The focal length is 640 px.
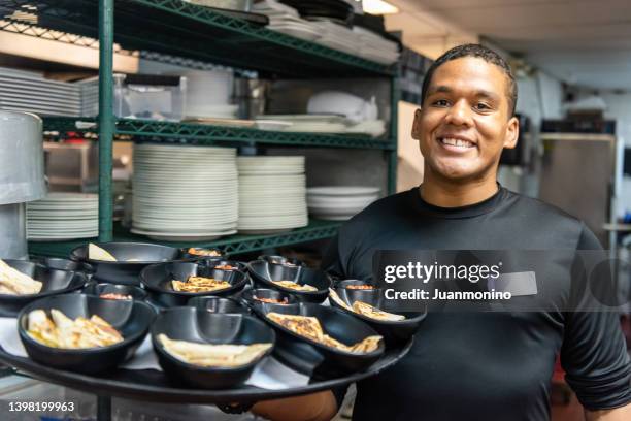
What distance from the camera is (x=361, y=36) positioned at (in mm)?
2600

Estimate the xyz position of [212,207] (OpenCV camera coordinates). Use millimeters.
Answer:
(-319, -8, 2002)

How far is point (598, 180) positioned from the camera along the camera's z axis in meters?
7.00

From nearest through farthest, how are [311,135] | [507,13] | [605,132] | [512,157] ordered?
[311,135] < [507,13] < [512,157] < [605,132]

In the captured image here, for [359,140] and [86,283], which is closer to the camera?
[86,283]

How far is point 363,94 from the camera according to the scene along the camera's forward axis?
305cm

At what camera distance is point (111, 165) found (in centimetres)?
160

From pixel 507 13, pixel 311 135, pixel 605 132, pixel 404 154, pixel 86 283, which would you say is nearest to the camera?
pixel 86 283

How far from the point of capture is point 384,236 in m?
1.54

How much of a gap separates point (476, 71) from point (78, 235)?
3.91 ft

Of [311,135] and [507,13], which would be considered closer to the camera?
[311,135]

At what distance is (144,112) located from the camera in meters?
1.82

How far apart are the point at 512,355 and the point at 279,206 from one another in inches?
44.2

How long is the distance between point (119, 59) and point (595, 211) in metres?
5.65

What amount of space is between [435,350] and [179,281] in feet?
1.89

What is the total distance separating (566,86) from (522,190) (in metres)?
3.06

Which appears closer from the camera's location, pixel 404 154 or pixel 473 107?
pixel 473 107

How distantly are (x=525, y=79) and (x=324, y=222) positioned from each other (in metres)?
5.46

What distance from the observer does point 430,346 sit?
4.52 ft

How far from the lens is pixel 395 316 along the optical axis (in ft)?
3.67

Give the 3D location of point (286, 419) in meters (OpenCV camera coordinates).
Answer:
(-0.06, 0.44, 1.36)

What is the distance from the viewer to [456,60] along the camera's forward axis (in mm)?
1420

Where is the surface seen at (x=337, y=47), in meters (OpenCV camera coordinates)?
(0.09, -0.63, 2.49)
